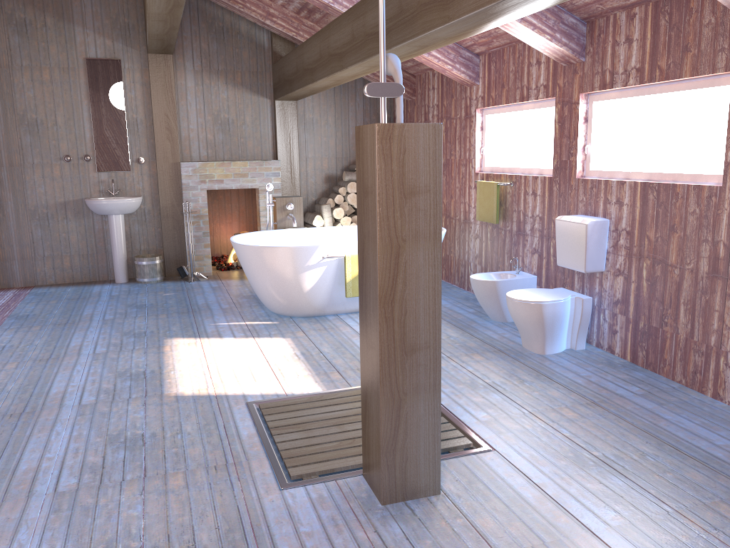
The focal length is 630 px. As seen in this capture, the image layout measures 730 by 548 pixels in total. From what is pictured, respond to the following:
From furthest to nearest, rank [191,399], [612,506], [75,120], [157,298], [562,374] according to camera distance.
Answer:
[75,120] → [157,298] → [562,374] → [191,399] → [612,506]

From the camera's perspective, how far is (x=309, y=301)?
5.26m

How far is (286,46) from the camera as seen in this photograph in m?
7.28

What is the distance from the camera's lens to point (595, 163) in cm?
454

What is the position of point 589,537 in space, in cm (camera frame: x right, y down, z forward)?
(81, 95, 228)

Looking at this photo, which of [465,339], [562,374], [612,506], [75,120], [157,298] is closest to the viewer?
[612,506]

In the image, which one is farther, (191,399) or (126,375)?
(126,375)

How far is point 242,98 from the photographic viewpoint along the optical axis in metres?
7.31

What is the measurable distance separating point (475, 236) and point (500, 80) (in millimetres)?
1460

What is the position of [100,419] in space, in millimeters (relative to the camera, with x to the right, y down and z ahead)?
(-1416, 778, 3389)

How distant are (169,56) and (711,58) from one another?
5.47m

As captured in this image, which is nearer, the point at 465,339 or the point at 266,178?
the point at 465,339

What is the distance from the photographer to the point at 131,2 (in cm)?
677

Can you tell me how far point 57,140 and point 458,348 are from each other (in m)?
4.99

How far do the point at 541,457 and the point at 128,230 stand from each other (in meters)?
5.68

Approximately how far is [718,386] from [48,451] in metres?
3.49

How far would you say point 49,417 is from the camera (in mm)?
3429

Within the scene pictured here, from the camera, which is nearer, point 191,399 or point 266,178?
point 191,399

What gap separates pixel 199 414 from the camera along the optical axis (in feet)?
11.2

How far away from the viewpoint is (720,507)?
8.04ft

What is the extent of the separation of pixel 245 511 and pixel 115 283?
510 centimetres

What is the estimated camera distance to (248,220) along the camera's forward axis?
874 cm

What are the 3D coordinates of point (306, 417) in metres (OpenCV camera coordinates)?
(-0.31, 0.76, 3.34)
